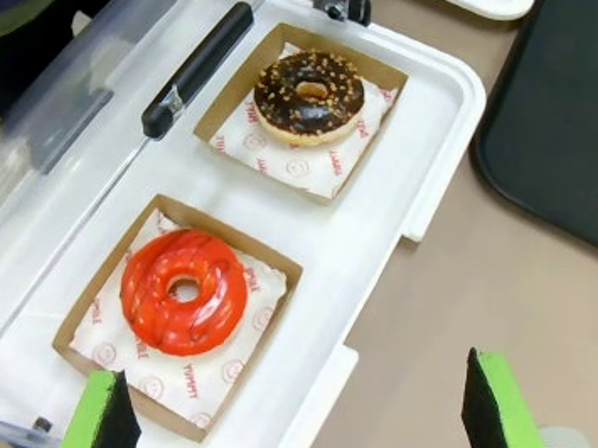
Estimate, in the real 3D scene, the distance from the brown cardboard tray near x=347, y=174 to the spot at pixel x=270, y=10.
[A] 19.2 cm
[B] 5.8 cm
[C] 10.6 cm
[D] 34.9 cm
-> [A] 19.2 cm
Which is at a greater distance from the camera, the spot at pixel x=270, y=10 or the spot at pixel x=448, y=384?
[A] the spot at pixel x=448, y=384
[B] the spot at pixel x=270, y=10
-> [B] the spot at pixel x=270, y=10
Say which is nearer to the lens: the spot at pixel x=81, y=368 or the brown cardboard tray near x=347, y=174.
[A] the brown cardboard tray near x=347, y=174
[B] the spot at pixel x=81, y=368
-> [B] the spot at pixel x=81, y=368
Need depth of the spot at pixel x=273, y=169 from the camera.
[A] 33.6 cm
[B] 50.5 cm
-> [B] 50.5 cm
Which is further off, the spot at pixel x=304, y=170 or the spot at pixel x=228, y=384?
[A] the spot at pixel x=304, y=170
[B] the spot at pixel x=228, y=384
-> [A] the spot at pixel x=304, y=170
Give me the depth of the spot at pixel x=512, y=122.
[A] 52.7 cm
[B] 110.9 cm
-> [A] 52.7 cm
